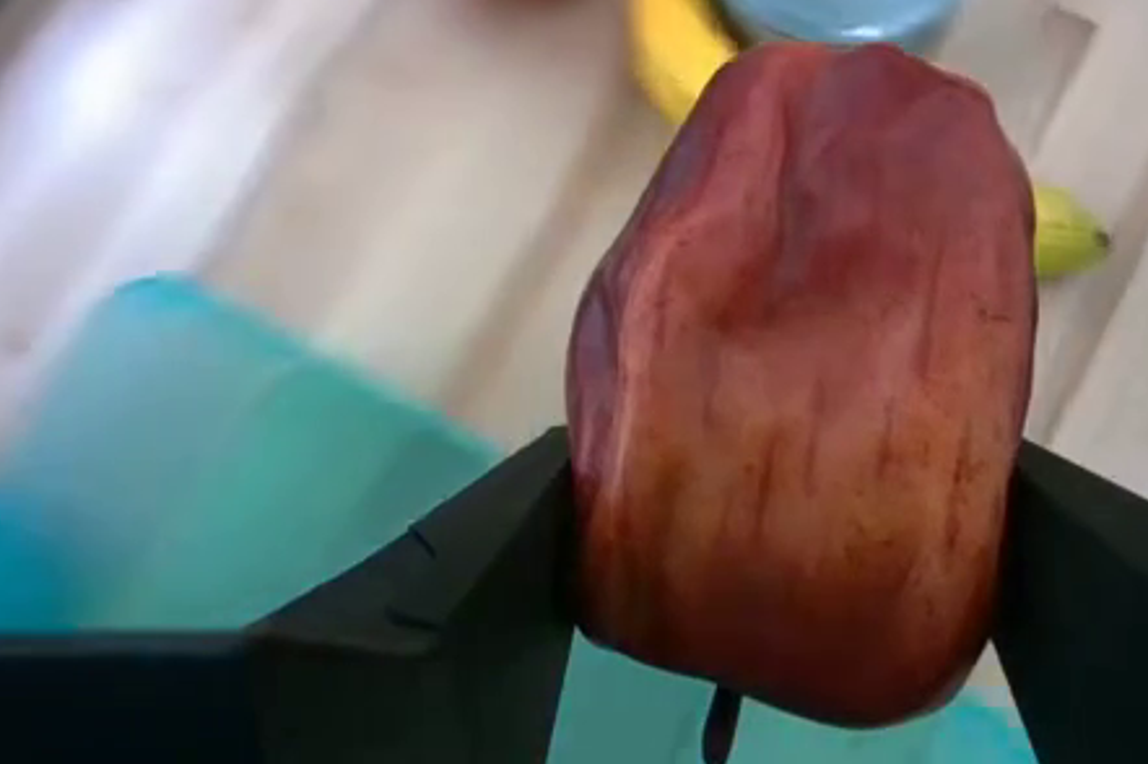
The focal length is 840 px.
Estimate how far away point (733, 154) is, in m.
0.09
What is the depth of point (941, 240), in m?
0.09
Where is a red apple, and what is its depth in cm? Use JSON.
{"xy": [801, 380], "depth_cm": 8.3}
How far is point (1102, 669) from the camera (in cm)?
7.3
